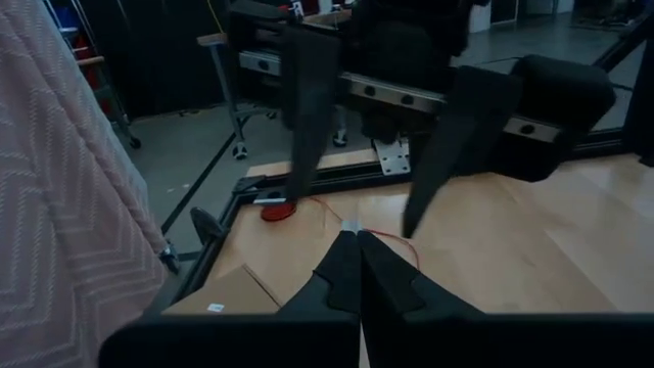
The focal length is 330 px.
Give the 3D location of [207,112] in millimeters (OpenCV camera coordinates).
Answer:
(-1593, -973, 4334)

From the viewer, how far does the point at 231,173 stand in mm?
2548

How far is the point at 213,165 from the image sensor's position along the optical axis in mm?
2750

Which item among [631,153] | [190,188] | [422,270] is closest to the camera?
[422,270]

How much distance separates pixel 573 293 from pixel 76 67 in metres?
1.423

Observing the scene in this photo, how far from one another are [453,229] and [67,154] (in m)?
1.070

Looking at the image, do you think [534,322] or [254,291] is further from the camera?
[254,291]

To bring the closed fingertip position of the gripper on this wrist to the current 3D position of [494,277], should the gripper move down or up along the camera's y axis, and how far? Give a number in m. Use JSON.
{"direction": "down", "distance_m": 0.087}

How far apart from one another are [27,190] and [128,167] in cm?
43.0

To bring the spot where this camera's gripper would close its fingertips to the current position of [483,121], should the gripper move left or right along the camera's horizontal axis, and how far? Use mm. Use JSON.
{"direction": "right", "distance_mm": 59}

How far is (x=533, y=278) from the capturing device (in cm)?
37.4

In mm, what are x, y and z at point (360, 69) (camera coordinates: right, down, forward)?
(16, -60, 169)

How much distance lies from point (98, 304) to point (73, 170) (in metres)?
0.420

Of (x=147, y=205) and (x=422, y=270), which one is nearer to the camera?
(x=422, y=270)

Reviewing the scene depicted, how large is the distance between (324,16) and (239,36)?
2.386 metres

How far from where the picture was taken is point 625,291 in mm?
339

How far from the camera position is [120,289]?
1092mm

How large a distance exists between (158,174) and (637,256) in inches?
119.60

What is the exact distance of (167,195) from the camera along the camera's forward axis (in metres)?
2.410

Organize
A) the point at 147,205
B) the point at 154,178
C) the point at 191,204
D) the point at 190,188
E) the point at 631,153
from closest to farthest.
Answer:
1. the point at 631,153
2. the point at 147,205
3. the point at 191,204
4. the point at 190,188
5. the point at 154,178

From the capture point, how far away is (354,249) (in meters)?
0.087

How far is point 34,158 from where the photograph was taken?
2.867ft

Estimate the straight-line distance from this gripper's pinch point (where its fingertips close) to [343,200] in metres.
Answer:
0.481

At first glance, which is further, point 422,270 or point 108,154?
point 108,154

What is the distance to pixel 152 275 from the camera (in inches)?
46.64

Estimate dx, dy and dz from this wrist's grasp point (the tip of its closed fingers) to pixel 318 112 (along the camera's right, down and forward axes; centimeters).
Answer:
(-1.5, -5.0, 2.9)

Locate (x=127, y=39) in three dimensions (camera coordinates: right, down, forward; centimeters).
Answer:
(-242.7, -177.5, 393.2)
